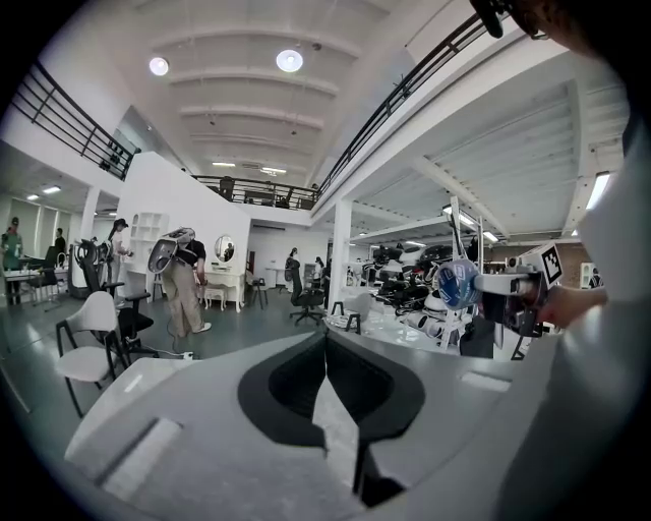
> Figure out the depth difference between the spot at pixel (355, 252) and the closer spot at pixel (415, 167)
4.62 meters
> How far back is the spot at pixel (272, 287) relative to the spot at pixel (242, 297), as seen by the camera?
2.31 meters
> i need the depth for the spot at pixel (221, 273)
2.81 meters
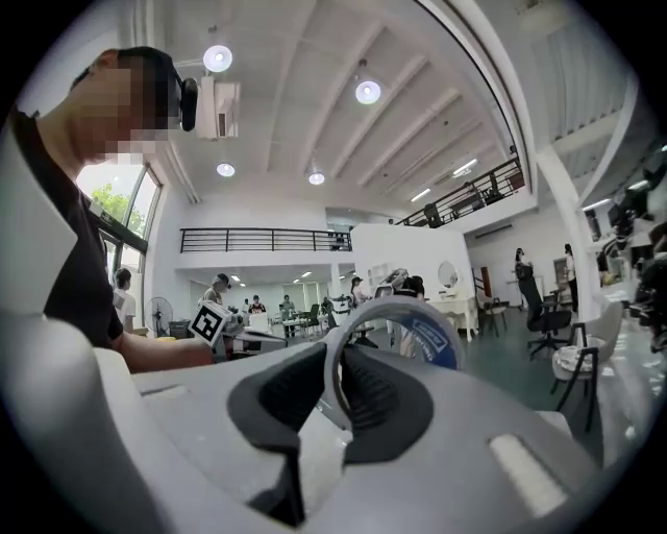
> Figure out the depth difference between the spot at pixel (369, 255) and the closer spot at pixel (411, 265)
1.53 meters
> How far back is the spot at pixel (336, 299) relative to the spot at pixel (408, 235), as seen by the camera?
1.15 meters
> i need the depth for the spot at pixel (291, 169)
5.96 meters
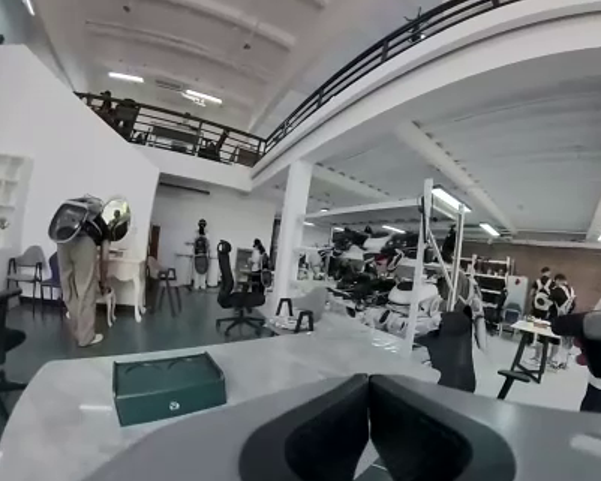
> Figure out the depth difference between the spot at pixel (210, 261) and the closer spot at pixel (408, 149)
3.14 meters
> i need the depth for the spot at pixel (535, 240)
3.68 meters
